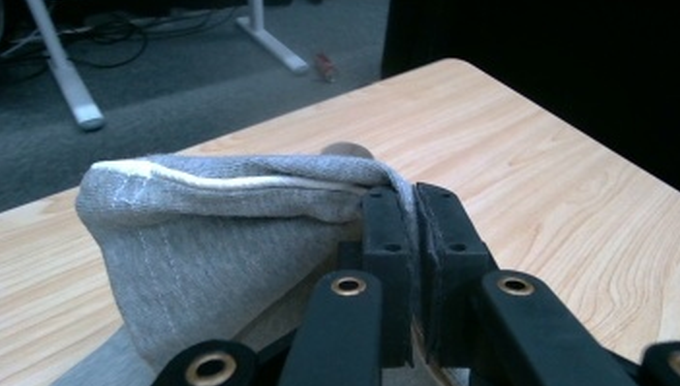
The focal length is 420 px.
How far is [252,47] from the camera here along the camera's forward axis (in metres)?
1.767

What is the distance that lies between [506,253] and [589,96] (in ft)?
2.267

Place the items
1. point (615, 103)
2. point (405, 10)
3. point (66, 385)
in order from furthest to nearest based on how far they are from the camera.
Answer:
point (405, 10) > point (615, 103) > point (66, 385)

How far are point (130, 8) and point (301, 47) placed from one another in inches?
28.24

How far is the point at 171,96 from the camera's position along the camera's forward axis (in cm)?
148.6

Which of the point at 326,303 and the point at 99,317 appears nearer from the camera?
the point at 326,303

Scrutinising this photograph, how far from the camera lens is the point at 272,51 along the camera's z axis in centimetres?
172.4

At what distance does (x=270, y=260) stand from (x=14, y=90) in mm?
1696

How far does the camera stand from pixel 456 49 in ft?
4.057

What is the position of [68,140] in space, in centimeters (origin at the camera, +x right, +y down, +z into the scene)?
(-80.4, -15.6, 129.1)

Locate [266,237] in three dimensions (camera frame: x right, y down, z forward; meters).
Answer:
(-0.023, 0.014, 0.132)

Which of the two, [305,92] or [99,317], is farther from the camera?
[305,92]

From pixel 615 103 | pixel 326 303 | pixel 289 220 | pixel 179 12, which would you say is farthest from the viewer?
pixel 179 12

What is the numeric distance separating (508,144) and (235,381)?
16.14 inches

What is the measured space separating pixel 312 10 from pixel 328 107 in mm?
1829

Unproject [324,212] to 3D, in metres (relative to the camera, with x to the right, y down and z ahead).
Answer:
(-0.004, 0.006, 0.125)

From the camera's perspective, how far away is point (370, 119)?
42.4cm

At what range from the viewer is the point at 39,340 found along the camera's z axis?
0.248 m

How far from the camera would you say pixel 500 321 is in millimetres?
63

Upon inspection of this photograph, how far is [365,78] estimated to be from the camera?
1.673m

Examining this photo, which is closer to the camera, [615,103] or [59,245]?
[59,245]

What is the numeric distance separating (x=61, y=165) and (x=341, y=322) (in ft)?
4.579

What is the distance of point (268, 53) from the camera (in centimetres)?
174.6
